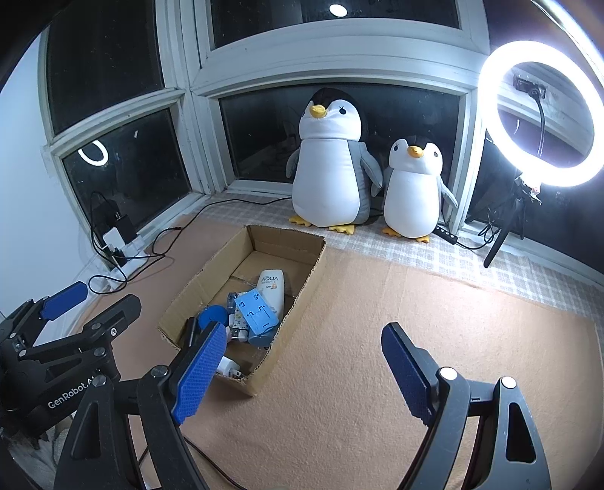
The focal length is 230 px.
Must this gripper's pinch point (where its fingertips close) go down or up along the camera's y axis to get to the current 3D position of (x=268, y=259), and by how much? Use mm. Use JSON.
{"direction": "up", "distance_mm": 42}

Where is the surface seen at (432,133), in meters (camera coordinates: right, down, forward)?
(0.280, -0.279, 0.390)

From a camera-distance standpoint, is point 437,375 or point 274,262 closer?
point 437,375

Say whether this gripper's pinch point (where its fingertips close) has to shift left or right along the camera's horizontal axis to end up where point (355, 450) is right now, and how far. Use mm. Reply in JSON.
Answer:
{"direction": "right", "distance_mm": 59}

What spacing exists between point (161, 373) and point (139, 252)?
0.54 m

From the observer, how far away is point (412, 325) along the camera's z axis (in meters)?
0.31

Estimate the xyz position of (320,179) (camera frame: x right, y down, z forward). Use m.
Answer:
(0.034, -0.163, 0.437)

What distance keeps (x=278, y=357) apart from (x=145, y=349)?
235mm

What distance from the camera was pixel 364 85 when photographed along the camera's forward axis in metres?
0.39

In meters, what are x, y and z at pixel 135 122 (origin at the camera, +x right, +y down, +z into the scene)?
(-0.454, -0.379, 0.422)

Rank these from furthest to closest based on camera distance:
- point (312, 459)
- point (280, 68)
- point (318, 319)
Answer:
point (280, 68), point (318, 319), point (312, 459)

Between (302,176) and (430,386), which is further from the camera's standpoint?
(302,176)

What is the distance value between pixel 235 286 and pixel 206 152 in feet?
1.57

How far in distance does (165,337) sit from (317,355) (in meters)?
0.21

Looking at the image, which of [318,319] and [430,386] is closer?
[430,386]

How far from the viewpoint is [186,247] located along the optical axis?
511mm

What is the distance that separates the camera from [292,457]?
0.651 feet

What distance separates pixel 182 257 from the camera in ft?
1.59

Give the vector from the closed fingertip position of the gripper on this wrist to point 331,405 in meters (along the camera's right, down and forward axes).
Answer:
(0.034, 0.139, 0.115)

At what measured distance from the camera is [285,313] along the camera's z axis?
346 millimetres

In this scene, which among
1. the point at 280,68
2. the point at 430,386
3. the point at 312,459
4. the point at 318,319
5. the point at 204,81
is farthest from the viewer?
the point at 204,81

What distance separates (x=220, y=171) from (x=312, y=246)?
47.6 centimetres

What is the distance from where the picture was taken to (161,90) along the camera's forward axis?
430 mm

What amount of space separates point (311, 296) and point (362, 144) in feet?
1.02

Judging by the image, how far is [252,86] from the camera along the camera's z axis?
44.7 cm

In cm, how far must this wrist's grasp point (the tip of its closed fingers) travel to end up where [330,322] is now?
21.7

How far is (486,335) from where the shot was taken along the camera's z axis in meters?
0.27
